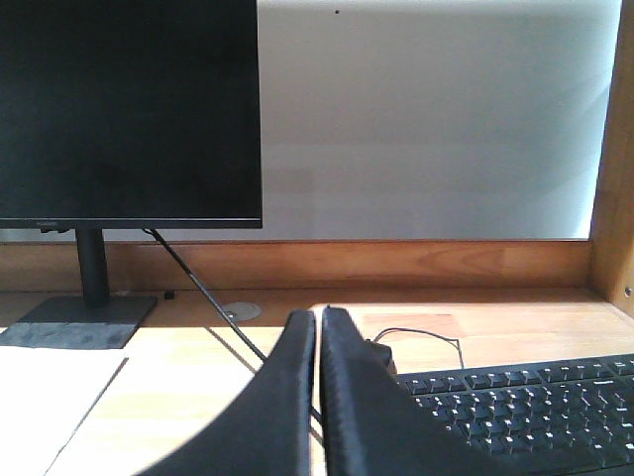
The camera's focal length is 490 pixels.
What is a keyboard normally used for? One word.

Typing

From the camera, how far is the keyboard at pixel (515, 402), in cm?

46.8 cm

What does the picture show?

A wooden desk with a black monitor on a stand, a black keyboard and some cables, seen past the gripper's dark fingers.

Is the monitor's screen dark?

Yes, the monitor's screen is dark.

